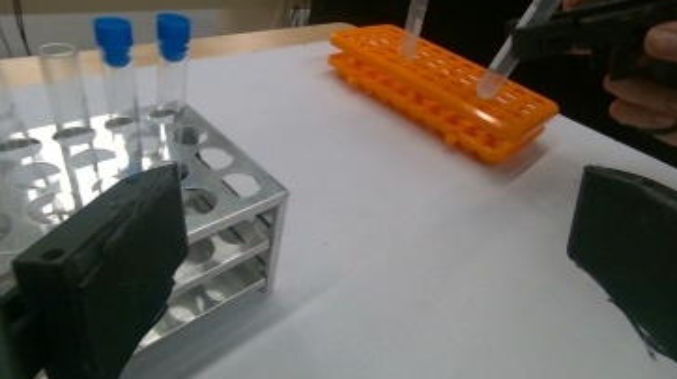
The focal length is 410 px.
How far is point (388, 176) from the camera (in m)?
0.35
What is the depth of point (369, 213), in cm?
30.8
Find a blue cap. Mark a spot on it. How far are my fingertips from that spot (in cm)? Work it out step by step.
Where the fingertips would meet: at (370, 180), depth: about 11.2 cm
Blue cap: at (113, 27), depth: about 18.1 cm
Forward = object depth - fingertip depth = 18.1 - 11.2 = 6.9 cm
Right of the fingertips: about -10.9 cm
Down from the fingertips: about -6.8 cm
Straight-line distance = sqrt(forward^2 + right^2 + down^2) = sqrt(6.9^2 + (-10.9)^2 + (-6.8)^2) = 14.6 cm
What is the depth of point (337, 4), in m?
1.50
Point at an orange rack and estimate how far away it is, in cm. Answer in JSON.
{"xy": [423, 84], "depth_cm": 41.2}
